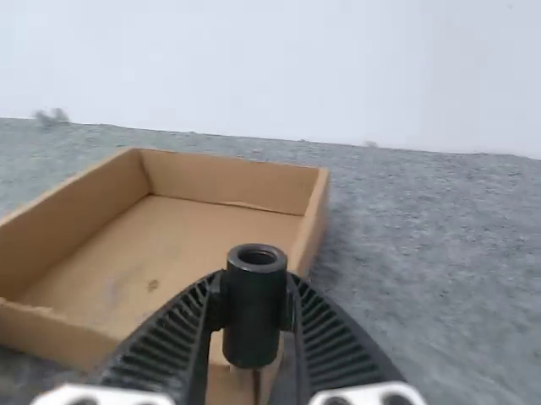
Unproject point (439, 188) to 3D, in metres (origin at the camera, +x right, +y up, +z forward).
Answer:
(0.131, 0.012, 0.312)

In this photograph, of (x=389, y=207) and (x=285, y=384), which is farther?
(x=389, y=207)

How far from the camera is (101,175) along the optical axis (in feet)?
0.84

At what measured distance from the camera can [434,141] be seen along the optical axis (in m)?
0.37

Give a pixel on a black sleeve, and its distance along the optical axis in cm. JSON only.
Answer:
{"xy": [254, 305], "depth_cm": 10.9}

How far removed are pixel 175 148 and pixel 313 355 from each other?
0.33m

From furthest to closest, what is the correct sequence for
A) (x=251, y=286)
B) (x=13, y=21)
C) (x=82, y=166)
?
(x=13, y=21), (x=82, y=166), (x=251, y=286)

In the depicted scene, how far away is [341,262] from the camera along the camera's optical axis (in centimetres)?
23.4

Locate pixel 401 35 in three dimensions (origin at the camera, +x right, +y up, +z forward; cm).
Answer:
(10.5, 14.2, 32.5)

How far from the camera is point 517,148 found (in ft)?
1.17

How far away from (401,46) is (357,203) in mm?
147

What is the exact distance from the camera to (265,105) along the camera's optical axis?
0.38 m

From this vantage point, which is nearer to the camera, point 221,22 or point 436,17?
point 436,17

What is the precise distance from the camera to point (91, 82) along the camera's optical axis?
414mm

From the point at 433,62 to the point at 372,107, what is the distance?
0.06 m

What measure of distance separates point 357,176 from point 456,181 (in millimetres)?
82

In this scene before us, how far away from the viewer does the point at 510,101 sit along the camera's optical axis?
337mm

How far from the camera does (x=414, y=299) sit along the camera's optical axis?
8.21 inches

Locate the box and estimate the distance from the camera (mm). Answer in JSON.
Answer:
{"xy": [170, 245], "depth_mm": 249}
